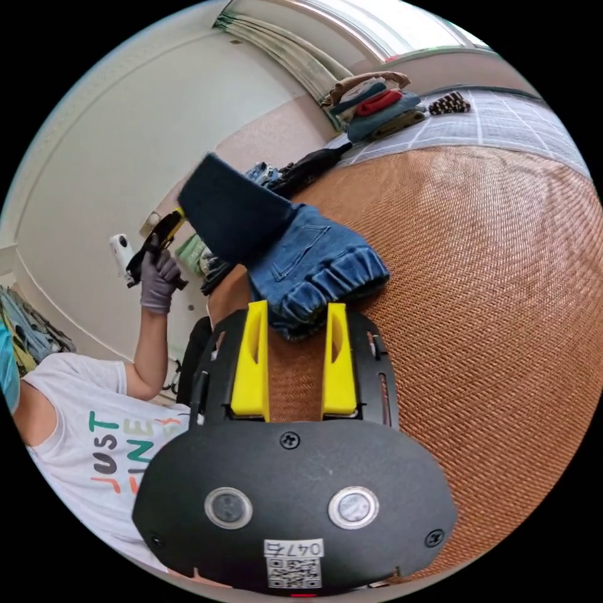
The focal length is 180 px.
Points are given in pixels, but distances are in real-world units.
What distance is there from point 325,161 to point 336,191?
1.352 feet

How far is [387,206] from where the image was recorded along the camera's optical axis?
35.7 centimetres

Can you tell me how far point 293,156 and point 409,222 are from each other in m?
2.339

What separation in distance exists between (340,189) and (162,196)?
75.33 inches

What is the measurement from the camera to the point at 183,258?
4.885 ft

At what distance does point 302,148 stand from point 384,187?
2275 mm

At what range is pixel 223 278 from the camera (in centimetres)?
93.7

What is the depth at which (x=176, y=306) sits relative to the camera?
1664 millimetres

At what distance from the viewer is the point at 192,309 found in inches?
69.67

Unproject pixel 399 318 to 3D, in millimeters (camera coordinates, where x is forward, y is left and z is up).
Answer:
(214, -129, -13)

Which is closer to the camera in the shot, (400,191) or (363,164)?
(400,191)

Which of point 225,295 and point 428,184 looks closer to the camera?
point 428,184

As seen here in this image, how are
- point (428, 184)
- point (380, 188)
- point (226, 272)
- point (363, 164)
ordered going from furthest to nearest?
point (226, 272) > point (363, 164) > point (380, 188) > point (428, 184)

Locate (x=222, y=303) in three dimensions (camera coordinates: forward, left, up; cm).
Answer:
(75.2, 36.3, 2.0)

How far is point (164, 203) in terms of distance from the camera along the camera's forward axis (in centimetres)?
132.7

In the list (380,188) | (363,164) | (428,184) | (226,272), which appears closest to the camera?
(428,184)

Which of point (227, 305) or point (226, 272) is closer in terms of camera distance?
point (227, 305)

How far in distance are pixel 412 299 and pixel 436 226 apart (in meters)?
0.159

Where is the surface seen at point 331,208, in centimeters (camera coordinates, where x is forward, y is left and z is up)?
(53.8, -9.8, 33.7)

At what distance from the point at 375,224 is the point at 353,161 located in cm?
59.8

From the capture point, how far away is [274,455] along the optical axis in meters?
0.043

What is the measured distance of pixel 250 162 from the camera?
1.593m

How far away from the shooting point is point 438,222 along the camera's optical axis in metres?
0.240
